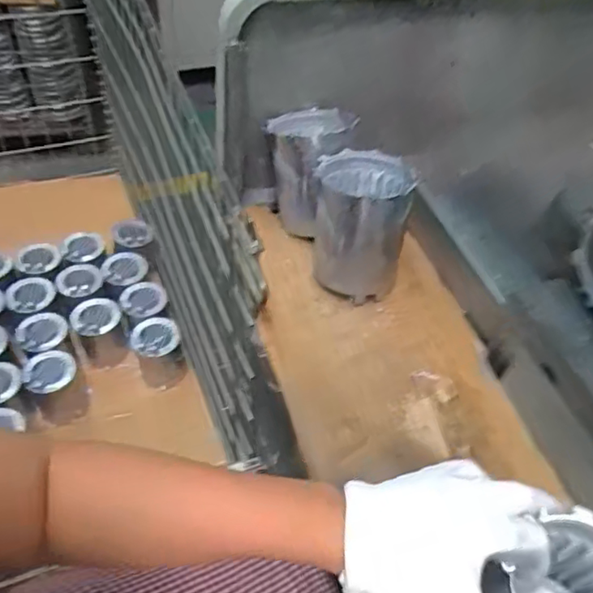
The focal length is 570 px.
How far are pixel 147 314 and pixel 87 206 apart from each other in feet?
1.840

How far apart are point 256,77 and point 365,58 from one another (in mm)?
119

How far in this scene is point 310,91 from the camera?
26.35 inches

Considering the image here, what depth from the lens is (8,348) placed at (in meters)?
0.997

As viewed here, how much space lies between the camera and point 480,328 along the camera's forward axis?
0.569m

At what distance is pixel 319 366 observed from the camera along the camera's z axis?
0.525m

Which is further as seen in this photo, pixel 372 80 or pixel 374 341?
pixel 372 80

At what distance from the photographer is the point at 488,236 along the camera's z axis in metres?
0.593

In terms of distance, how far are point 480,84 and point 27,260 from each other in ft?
2.893

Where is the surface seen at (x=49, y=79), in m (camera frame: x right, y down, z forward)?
(-0.657, -0.574, 1.551)

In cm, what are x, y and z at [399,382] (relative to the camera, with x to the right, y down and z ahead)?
(9.5, 8.0, 52.6)

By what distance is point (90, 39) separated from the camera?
4.280ft

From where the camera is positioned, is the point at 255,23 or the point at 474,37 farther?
the point at 474,37

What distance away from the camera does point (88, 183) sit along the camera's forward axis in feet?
4.912

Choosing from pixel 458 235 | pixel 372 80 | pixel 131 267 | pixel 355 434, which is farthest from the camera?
pixel 131 267

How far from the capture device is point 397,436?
0.484 metres

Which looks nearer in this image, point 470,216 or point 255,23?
point 255,23

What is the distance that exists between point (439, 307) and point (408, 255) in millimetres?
80

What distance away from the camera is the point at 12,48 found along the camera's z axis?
147.9cm

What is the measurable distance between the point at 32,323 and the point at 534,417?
890 mm

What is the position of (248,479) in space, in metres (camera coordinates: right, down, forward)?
(-0.030, 0.116, 0.355)

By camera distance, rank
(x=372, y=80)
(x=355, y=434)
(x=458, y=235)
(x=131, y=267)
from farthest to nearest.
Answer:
1. (x=131, y=267)
2. (x=372, y=80)
3. (x=458, y=235)
4. (x=355, y=434)

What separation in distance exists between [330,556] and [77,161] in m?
1.669
